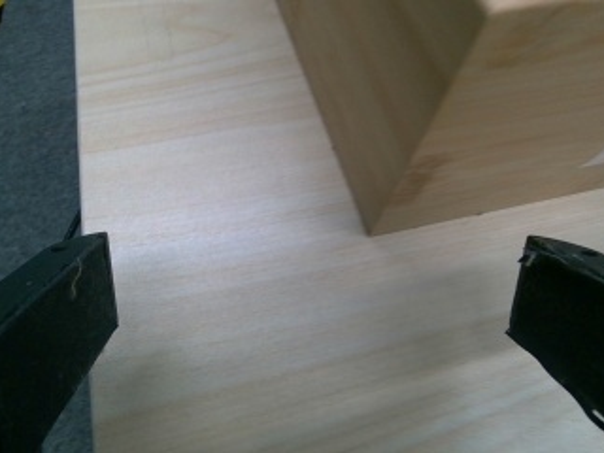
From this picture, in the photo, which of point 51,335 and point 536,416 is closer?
point 51,335

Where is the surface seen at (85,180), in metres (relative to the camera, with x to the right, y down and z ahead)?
(-0.069, -0.015, 0.127)

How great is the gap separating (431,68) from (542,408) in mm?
88

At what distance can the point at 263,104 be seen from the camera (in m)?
0.15

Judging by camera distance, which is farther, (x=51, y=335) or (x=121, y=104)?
(x=121, y=104)

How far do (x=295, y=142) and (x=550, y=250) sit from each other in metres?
0.09

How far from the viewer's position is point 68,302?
0.07 meters

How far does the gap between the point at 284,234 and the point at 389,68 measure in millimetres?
55

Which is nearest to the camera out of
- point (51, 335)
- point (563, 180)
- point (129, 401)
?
point (51, 335)

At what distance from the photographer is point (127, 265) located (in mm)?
114

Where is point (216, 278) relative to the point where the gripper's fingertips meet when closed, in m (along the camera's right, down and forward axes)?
(-0.027, 0.007, 0.001)

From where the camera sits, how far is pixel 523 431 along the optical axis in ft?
0.34

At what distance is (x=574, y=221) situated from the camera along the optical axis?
0.13 m

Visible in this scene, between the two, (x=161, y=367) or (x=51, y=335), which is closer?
(x=51, y=335)

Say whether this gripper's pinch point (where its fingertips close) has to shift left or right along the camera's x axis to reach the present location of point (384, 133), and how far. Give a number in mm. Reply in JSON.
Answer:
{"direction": "right", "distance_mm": 18}

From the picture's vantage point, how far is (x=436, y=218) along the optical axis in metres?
0.12

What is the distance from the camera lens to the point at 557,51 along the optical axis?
0.07m

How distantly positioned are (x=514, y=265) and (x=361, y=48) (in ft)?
0.25

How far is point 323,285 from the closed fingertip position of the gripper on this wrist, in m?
0.01

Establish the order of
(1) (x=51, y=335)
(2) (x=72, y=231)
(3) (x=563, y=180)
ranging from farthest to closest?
(2) (x=72, y=231) > (3) (x=563, y=180) > (1) (x=51, y=335)

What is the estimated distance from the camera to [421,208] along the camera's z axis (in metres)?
0.12

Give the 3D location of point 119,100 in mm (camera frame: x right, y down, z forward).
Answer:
(-66, -45, 143)

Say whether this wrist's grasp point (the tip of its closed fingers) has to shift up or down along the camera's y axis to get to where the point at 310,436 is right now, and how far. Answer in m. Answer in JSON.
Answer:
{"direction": "down", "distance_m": 0.043}

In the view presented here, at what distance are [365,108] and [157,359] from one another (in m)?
0.08

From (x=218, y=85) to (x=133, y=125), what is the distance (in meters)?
0.03

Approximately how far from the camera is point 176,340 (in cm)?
10.6

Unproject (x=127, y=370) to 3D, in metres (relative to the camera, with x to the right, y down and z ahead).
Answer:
(-0.044, 0.037, 0.101)
